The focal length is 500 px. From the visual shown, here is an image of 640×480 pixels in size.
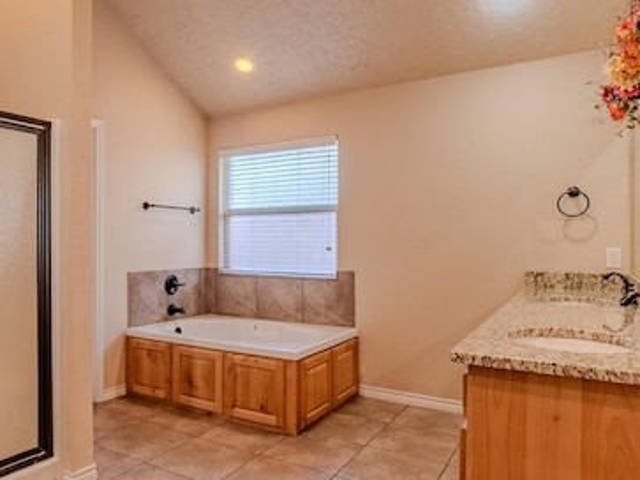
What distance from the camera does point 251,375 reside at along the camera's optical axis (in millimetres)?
3340

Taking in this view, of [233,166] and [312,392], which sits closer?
[312,392]

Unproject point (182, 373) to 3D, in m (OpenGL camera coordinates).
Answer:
(-1.02, -0.98, -3.58)

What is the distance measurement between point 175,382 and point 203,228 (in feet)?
5.13

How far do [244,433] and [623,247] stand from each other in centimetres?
257

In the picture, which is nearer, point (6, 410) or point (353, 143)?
point (6, 410)

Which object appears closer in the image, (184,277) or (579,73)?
(579,73)

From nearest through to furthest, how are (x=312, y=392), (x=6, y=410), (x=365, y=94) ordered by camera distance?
(x=6, y=410)
(x=312, y=392)
(x=365, y=94)

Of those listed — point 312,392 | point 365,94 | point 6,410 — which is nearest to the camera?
point 6,410

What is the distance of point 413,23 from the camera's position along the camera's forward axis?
343 cm

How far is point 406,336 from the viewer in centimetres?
393

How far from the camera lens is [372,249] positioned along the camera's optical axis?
405 centimetres

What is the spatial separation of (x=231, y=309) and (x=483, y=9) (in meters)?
3.00

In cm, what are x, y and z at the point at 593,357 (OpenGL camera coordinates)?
(72, -32, -154)

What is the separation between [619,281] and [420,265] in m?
1.16

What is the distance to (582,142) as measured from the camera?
3.51 meters

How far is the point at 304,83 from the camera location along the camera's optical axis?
4094 mm

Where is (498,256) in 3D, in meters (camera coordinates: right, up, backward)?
(1.16, -0.11, -3.70)

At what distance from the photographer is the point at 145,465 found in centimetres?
262

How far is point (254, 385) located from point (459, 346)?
200cm

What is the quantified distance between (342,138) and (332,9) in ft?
3.44

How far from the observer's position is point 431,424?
11.6ft

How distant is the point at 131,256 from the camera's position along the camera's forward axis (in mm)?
3844
